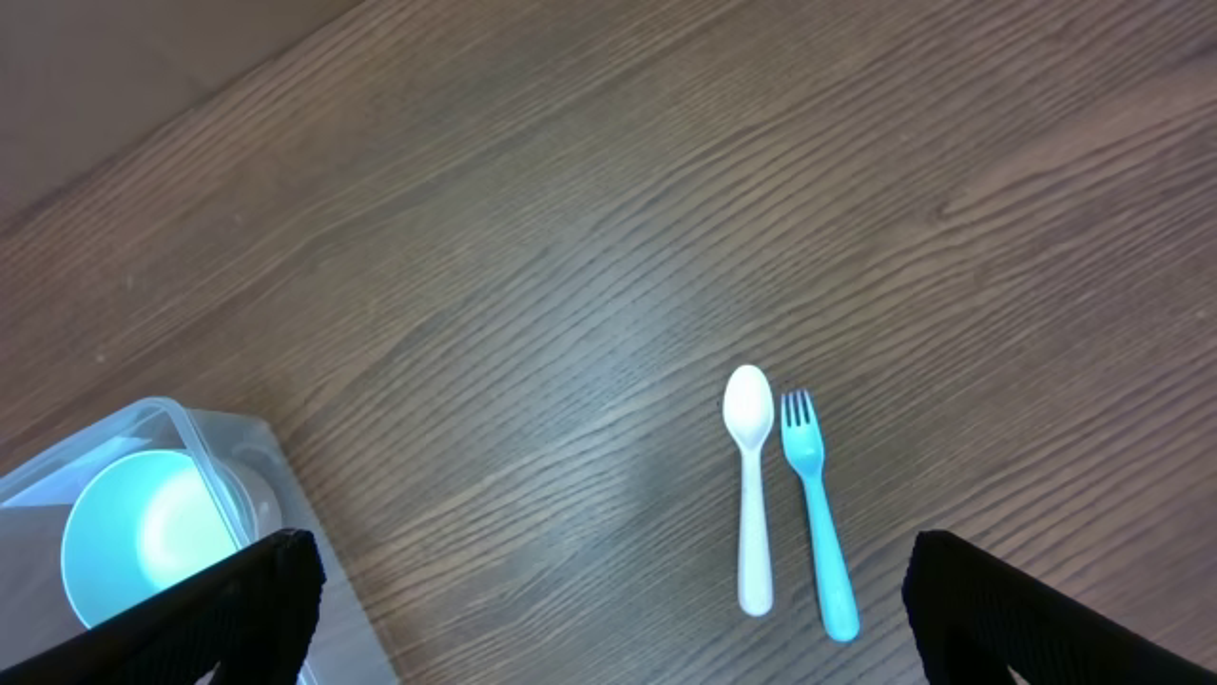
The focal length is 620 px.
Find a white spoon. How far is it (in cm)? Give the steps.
Position in the image: (750, 398)
Opposite edges: (748, 366), (748, 613)
Size in pixels = 613 - 366 = 247 px
True size ≈ 15.8 cm
Distance from the camera = focal length · true size / size in pixels = 620 · 15.8 / 247 = 39.7 cm
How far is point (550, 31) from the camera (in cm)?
46.6
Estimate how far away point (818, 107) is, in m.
0.44
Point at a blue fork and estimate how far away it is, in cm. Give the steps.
Position in the image: (801, 427)
Opposite edges: (791, 392), (848, 640)
Size in pixels = √((848 - 791)² + (640 - 392)²) = 254 px
True size ≈ 15.8 cm
Distance from the camera = focal length · true size / size in pixels = 620 · 15.8 / 254 = 38.6 cm
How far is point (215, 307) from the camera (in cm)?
46.8
